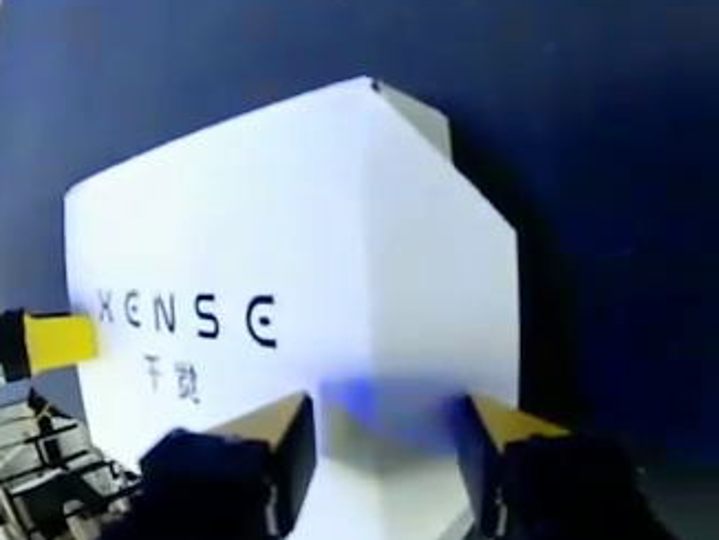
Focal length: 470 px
Operator: depth of the surface at column 234, row 166
Measure in millimeters. No need to be exact.
Robot: approximately 129 mm
Operator: How far is the surface at column 294, row 9 from where the picture was taken, in millimeters? No need to be exact.
Robot: approximately 168 mm
Operator: Is the box located at column 307, row 228 farther from the camera than the surface at column 228, row 340, or is it the other way around?
Robot: the surface at column 228, row 340
Operator: distance from camera to the surface at column 642, row 73, in millimeters? No need to be exact.
Robot: approximately 105 mm
Operator: Say the depth of the surface at column 514, row 435. Measure in millimeters. No need to be exact.
Robot: approximately 91 mm
Operator: Tell me the distance from the camera to the surface at column 592, row 322. Measure in millimeters. No need to be exact.
Robot: approximately 124 mm
